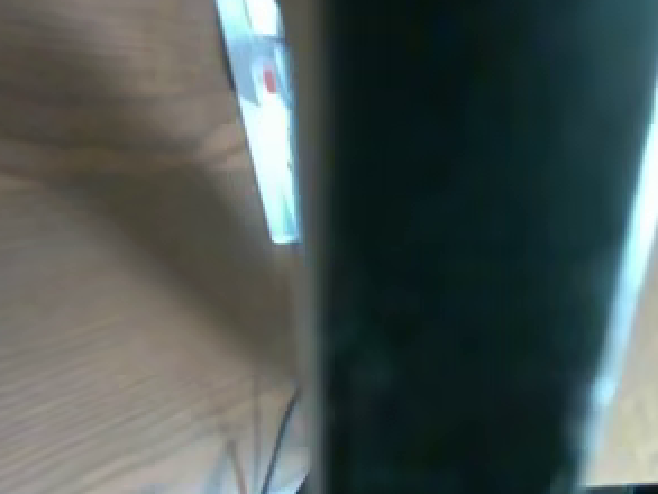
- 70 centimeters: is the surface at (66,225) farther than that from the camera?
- Nope.
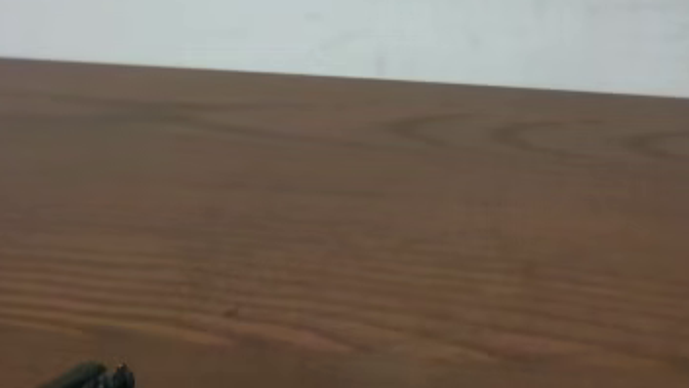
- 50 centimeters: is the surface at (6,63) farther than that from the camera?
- Yep.
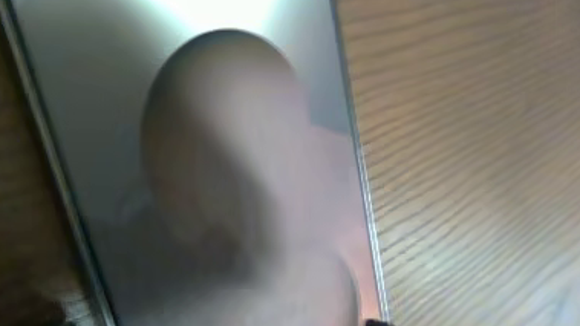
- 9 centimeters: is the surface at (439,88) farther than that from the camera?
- Yep.
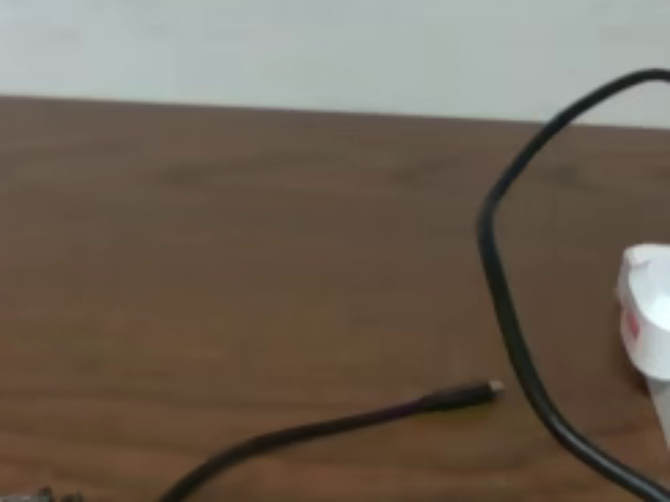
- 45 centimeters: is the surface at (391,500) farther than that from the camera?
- Nope.
